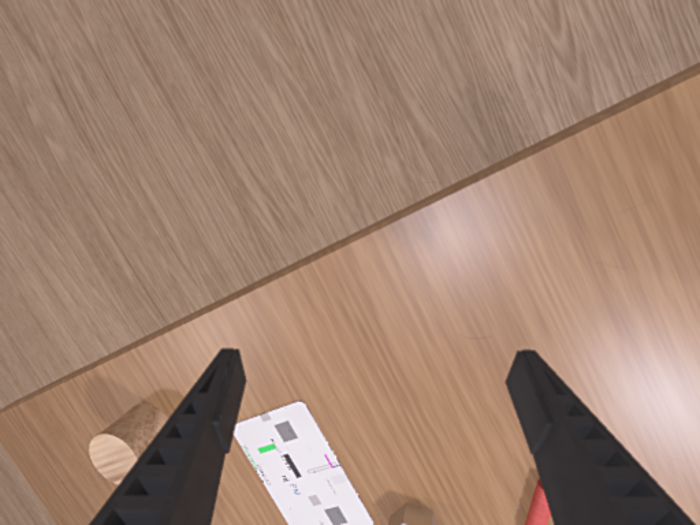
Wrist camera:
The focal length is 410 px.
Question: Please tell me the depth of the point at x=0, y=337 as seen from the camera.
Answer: I'd say 126.1 cm.

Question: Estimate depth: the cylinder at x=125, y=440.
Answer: That's 22.7 cm.

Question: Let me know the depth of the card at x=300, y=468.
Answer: 23.6 cm, roughly.

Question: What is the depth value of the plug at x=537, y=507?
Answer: 19.4 cm.

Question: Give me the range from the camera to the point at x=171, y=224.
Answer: It's about 99.3 cm away.

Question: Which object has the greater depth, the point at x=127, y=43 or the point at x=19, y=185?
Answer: The point at x=19, y=185 is further.

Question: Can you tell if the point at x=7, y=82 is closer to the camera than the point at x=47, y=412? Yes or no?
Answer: No.

